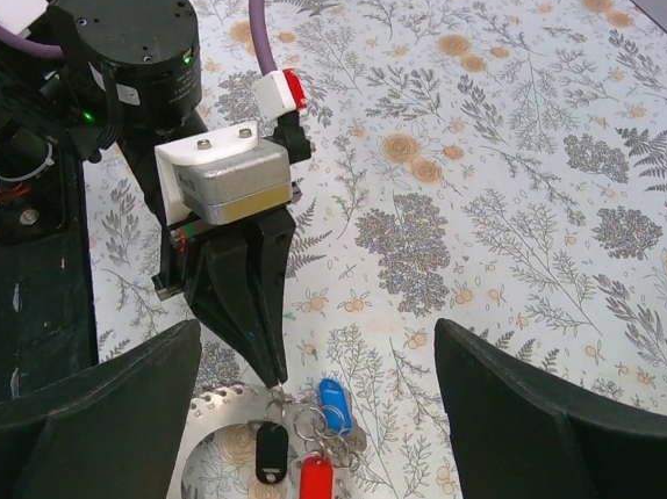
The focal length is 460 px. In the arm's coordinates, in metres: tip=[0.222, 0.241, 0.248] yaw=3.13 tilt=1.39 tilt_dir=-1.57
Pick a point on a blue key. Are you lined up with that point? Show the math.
Blue key: at (334, 399)
Spot straight below the gripper: (334, 437)
Gap right in the image ≈ 0.000 m
Gap up in the image ≈ 0.029 m
Image right, in the arm's axes = (cos(yaw), sin(yaw)) = (cos(3.13), sin(3.13)) = (-1.000, 0.012)
Image up, in the arm's axes = (-sin(yaw), cos(yaw)) = (-0.012, -1.000)
Move = gap right × image right + gap up × image up = 0.000 × (-1.000, 0.012) + 0.029 × (-0.012, -1.000) = (0.000, -0.029) m
Goal = tip + move = (0.222, 0.241) + (0.000, -0.029) = (0.222, 0.212) m
Distance to move = √(0.000² + (-0.029)²) = 0.029 m
Lined up (within 0.02 m)? 0.029 ≥ 0.02, so no
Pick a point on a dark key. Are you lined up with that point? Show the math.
Dark key: at (271, 440)
Spot straight below the gripper: (334, 437)
Gap right in the image ≈ -0.042 m
Gap up in the image ≈ -0.004 m
Image right, in the arm's axes = (cos(yaw), sin(yaw)) = (cos(3.13), sin(3.13)) = (-1.000, 0.012)
Image up, in the arm's axes = (-sin(yaw), cos(yaw)) = (-0.012, -1.000)
Move = gap right × image right + gap up × image up = -0.042 × (-1.000, 0.012) + (-0.004) × (-0.012, -1.000) = (0.042, 0.003) m
Goal = tip + move = (0.222, 0.241) + (0.042, 0.003) = (0.264, 0.244) m
Distance to move = √(0.042² + 0.003²) = 0.042 m
Lined up (within 0.02 m)? 0.042 ≥ 0.02, so no
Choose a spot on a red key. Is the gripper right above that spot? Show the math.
Red key: at (315, 486)
Spot straight below the gripper: (334, 437)
Gap right in the image ≈ -0.013 m
Gap up in the image ≈ -0.032 m
Image right, in the arm's axes = (cos(yaw), sin(yaw)) = (cos(3.13), sin(3.13)) = (-1.000, 0.012)
Image up, in the arm's axes = (-sin(yaw), cos(yaw)) = (-0.012, -1.000)
Move = gap right × image right + gap up × image up = -0.013 × (-1.000, 0.012) + (-0.032) × (-0.012, -1.000) = (0.013, 0.032) m
Goal = tip + move = (0.222, 0.241) + (0.013, 0.032) = (0.235, 0.273) m
Distance to move = √(0.013² + 0.032²) = 0.035 m
Lined up (within 0.02 m)? 0.035 ≥ 0.02, so no
